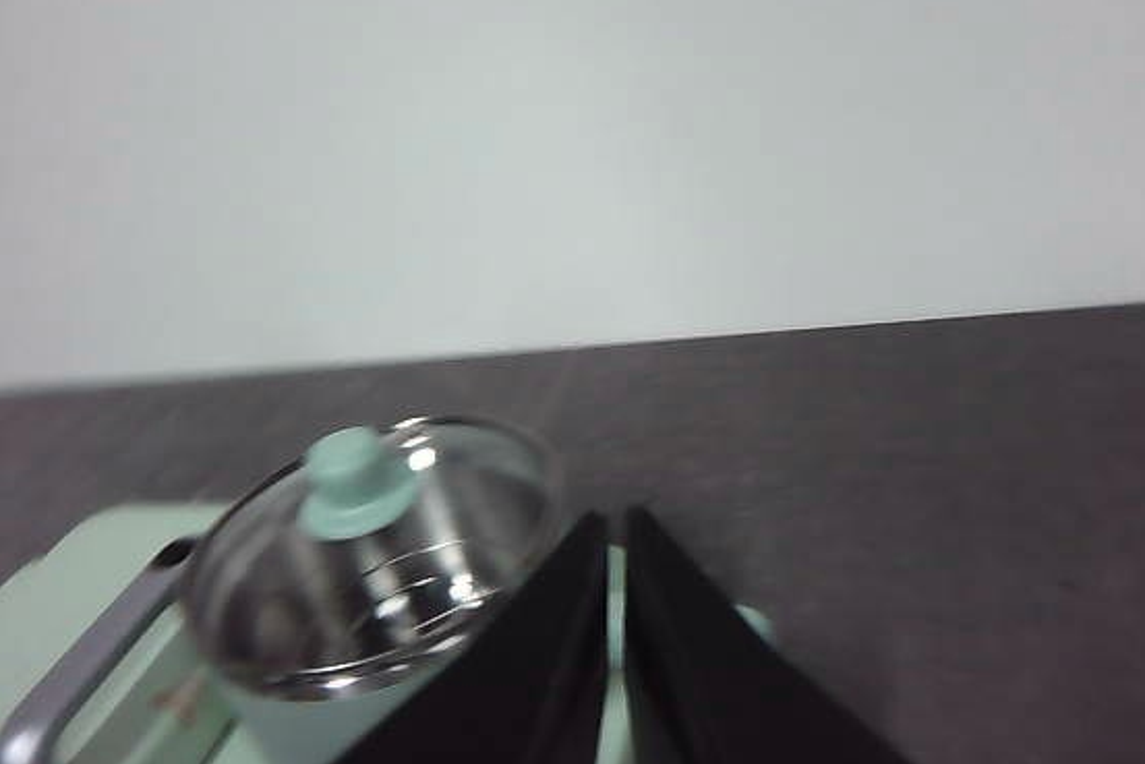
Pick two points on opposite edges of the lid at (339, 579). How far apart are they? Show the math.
Real size ~ 15.7 cm
Endpoints: (222, 670), (527, 435)
Apparent size = sqrt((527 - 222)**2 + (670 - 435)**2) = 385 px
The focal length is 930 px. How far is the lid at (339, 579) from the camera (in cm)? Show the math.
Depth = focal length * real size / apparent size = 930 * 15.7 / 385 = 37.9 cm
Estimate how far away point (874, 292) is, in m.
0.75
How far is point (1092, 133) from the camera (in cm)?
65.5
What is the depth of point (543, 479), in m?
0.41
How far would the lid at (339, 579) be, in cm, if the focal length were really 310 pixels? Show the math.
Depth = focal length * real size / apparent size = 310 * 15.7 / 385 = 12.6 cm
